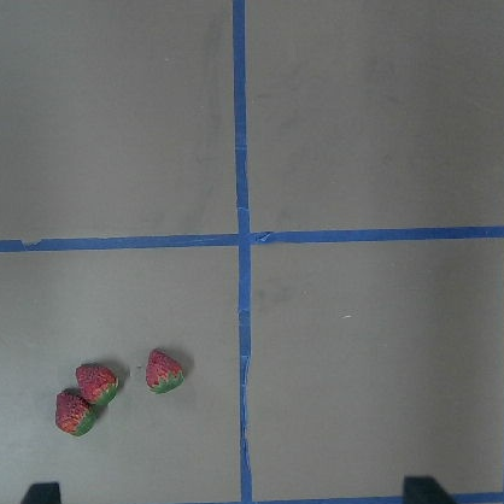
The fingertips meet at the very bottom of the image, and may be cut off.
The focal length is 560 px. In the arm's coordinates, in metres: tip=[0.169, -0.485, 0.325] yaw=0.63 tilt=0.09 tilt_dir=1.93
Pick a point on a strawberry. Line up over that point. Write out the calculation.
Strawberry: at (164, 370)
Where the gripper would land: (195, 351)
Error right in the image ≈ -0.027 m
Error up in the image ≈ -0.013 m
Image right, in the arm's axes = (cos(yaw), sin(yaw)) = (cos(0.63), sin(0.63)) = (0.808, 0.589)
Image up, in the arm's axes = (-sin(yaw), cos(yaw)) = (-0.589, 0.808)
Move = error right × image right + error up × image up = -0.027 × (0.808, 0.589) + (-0.013) × (-0.589, 0.808) = (-0.014, -0.026) m
New position = tip + move = (0.169, -0.485) + (-0.014, -0.026) = (0.155, -0.511) m
Distance to move = √((-0.014)² + (-0.026)²) = 0.030 m
Lined up before the move (within 0.02 m)? 0.030 ≥ 0.02, so no
